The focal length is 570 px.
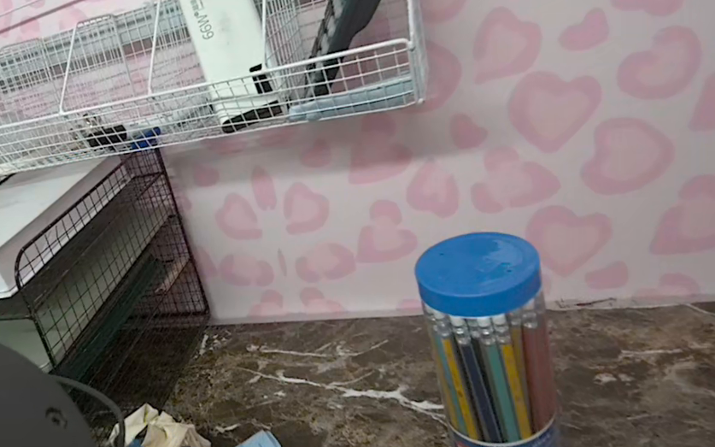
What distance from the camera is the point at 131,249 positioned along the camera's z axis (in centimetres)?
61.4

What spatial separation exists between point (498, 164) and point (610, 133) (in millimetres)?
94

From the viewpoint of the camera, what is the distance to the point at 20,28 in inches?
25.46

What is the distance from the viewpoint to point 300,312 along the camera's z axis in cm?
74.1

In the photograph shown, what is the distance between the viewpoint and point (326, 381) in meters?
0.625

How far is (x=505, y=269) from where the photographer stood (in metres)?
0.372

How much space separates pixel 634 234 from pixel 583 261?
0.162 ft

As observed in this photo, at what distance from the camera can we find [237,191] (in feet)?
2.318

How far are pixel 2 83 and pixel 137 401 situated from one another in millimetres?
413

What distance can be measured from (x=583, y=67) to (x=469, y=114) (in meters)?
0.099

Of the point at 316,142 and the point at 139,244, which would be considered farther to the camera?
the point at 316,142

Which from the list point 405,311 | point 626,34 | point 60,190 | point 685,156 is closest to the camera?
point 60,190

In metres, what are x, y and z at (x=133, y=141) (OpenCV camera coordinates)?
(-0.215, -0.075, 0.522)

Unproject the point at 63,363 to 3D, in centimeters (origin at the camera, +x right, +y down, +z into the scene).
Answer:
(-25.7, 11.7, 45.9)

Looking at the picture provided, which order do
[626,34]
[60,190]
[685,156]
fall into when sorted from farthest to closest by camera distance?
1. [685,156]
2. [626,34]
3. [60,190]

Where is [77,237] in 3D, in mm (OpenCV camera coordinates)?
(-302, 14, 570)

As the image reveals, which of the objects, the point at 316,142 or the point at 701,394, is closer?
the point at 701,394

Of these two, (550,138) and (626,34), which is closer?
(626,34)

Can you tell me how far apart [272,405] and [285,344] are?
9.4 centimetres

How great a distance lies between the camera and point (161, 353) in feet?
2.339

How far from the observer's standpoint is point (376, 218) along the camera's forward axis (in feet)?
2.295

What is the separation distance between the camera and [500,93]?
626 millimetres

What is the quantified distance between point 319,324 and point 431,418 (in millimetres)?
190
